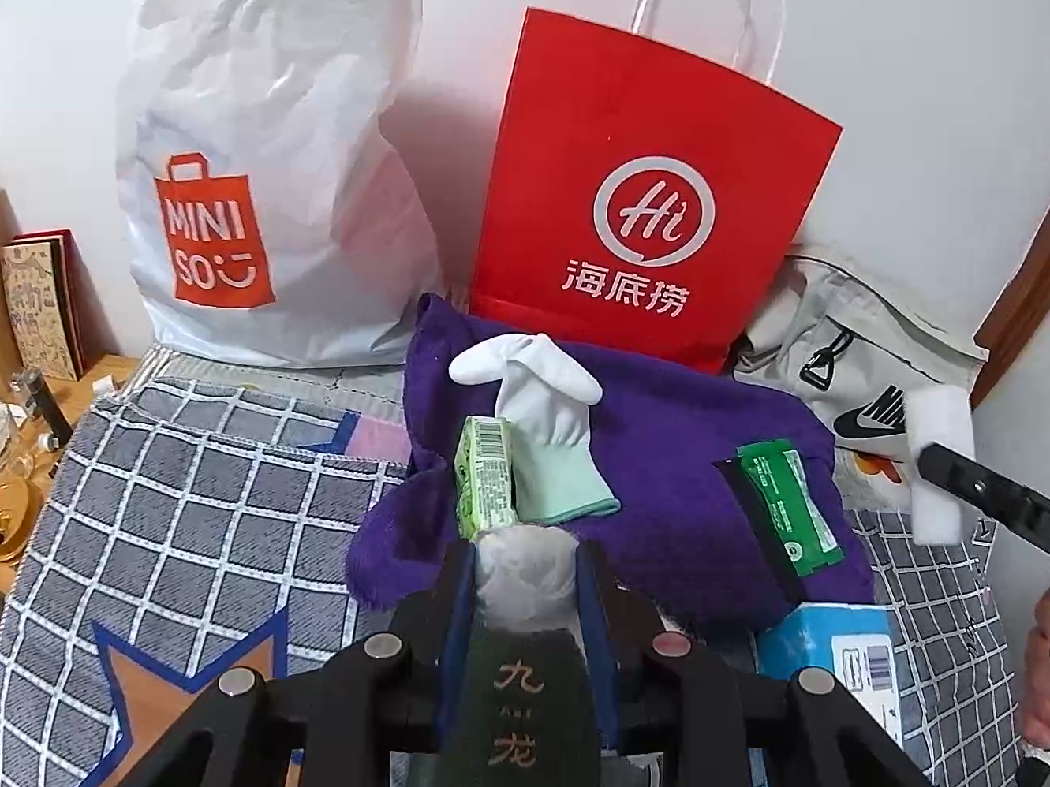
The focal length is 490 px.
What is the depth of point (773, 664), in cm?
25.1
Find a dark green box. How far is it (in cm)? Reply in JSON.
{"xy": [528, 736], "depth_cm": 16.8}
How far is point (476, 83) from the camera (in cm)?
32.4
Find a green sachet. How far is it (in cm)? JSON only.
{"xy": [789, 507], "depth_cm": 34.8}
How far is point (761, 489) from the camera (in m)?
0.364
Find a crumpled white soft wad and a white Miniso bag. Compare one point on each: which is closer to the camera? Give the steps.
Crumpled white soft wad: pixel (528, 578), depth ≈ 11.3 cm
White Miniso bag: pixel (256, 160), depth ≈ 19.1 cm
Depths: 11.3 < 19.1
Closer: crumpled white soft wad
